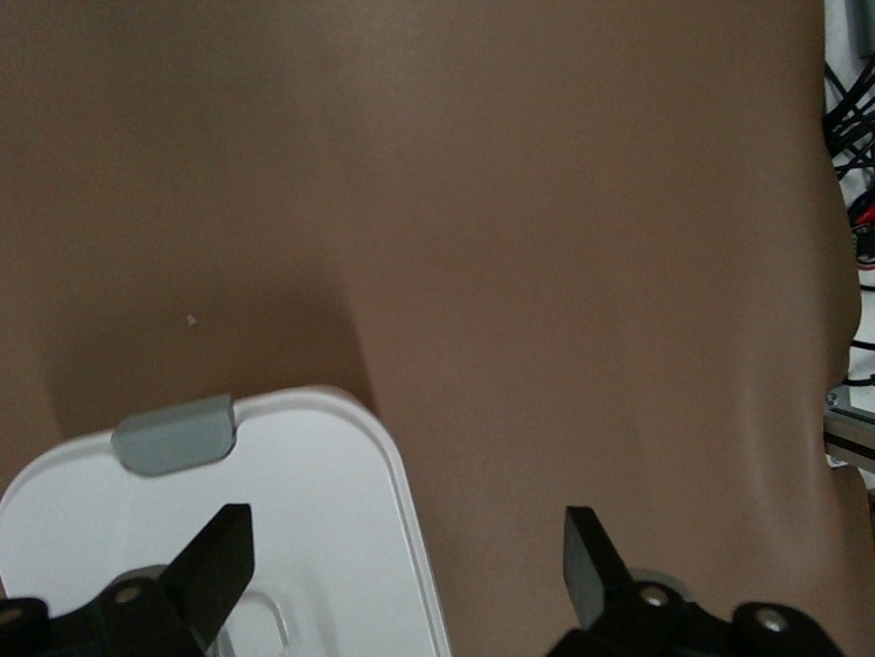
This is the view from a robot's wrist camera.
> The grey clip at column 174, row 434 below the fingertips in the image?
No.
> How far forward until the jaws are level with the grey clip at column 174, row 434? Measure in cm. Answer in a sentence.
The along-axis distance from the fingertips to the grey clip at column 174, row 434 works out to 12 cm.
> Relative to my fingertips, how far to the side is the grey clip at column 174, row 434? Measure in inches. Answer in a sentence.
The left-right offset of the grey clip at column 174, row 434 with respect to the end effector is 5 in to the left.
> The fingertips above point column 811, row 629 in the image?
Yes.
